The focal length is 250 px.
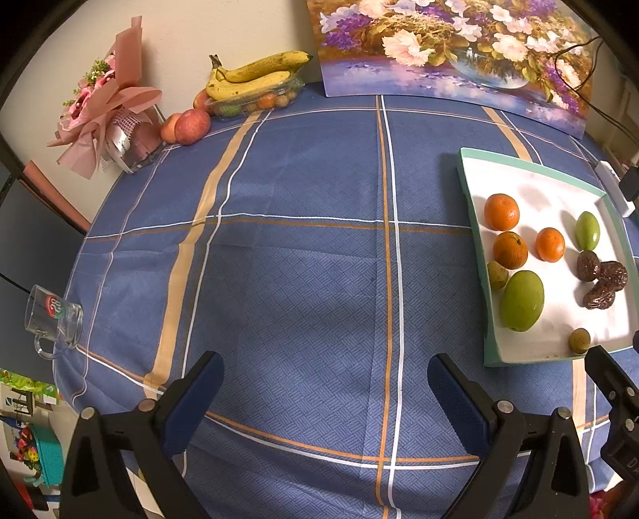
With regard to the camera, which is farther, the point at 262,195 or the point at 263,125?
the point at 263,125

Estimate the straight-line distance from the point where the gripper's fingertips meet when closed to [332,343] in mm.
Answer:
62

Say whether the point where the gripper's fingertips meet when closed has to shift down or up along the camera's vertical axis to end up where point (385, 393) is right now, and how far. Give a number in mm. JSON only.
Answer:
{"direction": "down", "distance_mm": 51}

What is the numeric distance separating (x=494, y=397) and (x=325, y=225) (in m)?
0.221

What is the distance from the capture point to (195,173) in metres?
0.320

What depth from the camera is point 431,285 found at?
0.194 meters

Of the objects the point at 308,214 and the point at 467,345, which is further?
the point at 308,214

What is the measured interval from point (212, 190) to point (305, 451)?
31.8 cm

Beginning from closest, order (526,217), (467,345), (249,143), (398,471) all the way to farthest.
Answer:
(398,471) < (467,345) < (526,217) < (249,143)

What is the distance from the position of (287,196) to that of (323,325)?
150 mm

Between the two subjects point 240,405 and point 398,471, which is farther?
point 240,405

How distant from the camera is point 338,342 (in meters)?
0.190

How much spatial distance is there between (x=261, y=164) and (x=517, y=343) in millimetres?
351

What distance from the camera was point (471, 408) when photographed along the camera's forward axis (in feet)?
0.211

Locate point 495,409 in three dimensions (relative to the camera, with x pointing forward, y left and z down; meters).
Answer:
(0.060, -0.059, 0.044)

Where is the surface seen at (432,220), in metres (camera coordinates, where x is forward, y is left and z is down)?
(0.218, -0.107, -0.058)

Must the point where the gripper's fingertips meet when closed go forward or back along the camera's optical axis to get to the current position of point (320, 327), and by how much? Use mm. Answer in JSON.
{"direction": "forward", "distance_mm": 67}

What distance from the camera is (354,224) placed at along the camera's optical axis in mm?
230

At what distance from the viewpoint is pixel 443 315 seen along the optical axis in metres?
0.183

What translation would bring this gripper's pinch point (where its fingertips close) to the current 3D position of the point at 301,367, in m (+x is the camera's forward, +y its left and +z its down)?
(0.056, 0.017, 0.034)

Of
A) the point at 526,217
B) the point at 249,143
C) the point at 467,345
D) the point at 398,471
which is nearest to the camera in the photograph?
the point at 398,471

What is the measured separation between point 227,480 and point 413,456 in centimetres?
16.0

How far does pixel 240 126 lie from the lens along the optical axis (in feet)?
1.169

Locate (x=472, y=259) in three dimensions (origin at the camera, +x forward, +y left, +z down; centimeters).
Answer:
(19.6, -13.8, -1.9)

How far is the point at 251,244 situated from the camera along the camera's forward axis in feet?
0.792

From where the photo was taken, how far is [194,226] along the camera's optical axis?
10.65 inches

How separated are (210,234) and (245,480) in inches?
10.11
